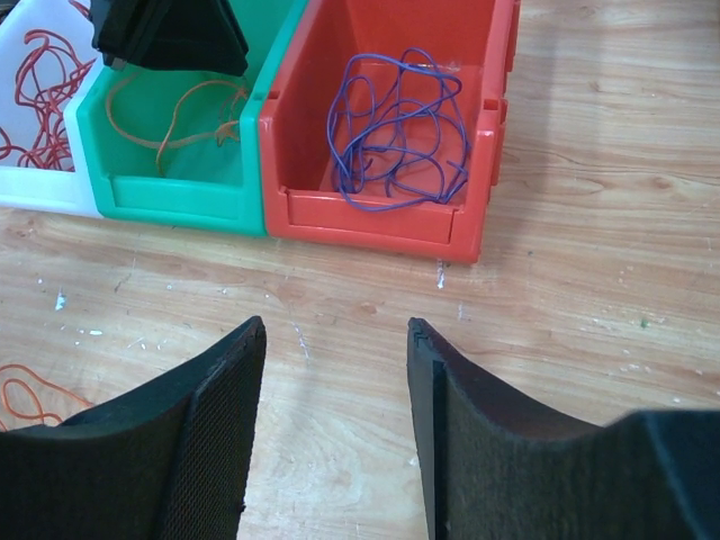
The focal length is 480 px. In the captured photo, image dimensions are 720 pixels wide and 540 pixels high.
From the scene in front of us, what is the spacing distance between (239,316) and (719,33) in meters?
0.363

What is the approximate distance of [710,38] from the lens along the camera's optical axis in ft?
1.041

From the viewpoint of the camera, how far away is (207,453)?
0.088 meters

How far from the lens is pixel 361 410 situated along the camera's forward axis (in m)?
0.252

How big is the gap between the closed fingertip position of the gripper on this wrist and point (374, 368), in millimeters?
118

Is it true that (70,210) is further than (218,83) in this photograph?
No

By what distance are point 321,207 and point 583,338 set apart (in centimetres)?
15.2

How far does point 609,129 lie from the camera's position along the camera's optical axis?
0.986 feet

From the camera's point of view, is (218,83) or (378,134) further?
(218,83)

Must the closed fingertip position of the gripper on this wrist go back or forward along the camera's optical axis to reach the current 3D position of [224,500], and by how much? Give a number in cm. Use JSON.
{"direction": "back", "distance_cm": 4.9}

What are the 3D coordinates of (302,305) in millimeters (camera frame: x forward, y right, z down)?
(286, -34, 21)

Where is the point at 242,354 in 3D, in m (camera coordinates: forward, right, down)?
(0.114, -0.028, 0.020)

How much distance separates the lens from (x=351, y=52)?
0.343 m

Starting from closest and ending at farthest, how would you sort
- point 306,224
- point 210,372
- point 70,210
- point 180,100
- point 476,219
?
point 210,372
point 476,219
point 306,224
point 70,210
point 180,100

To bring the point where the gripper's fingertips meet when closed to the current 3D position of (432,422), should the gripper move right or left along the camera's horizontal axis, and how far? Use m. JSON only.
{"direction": "right", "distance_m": 0.022}

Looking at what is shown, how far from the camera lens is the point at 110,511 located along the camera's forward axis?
0.057 metres

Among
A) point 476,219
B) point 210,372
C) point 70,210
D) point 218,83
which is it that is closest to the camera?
point 210,372

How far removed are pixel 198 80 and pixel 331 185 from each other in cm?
15.0

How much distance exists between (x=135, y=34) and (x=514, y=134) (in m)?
0.232

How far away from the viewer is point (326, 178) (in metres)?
0.320

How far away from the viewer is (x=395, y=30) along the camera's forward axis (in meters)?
0.334

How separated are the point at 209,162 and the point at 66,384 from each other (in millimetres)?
174

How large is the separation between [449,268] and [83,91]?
246 mm

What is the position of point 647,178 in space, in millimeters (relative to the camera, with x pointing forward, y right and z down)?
(280, 167, -53)

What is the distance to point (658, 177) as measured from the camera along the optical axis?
11.00 inches

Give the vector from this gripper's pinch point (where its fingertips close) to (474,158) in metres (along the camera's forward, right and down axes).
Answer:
(0.077, 0.060, -0.071)

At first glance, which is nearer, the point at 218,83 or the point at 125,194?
the point at 125,194
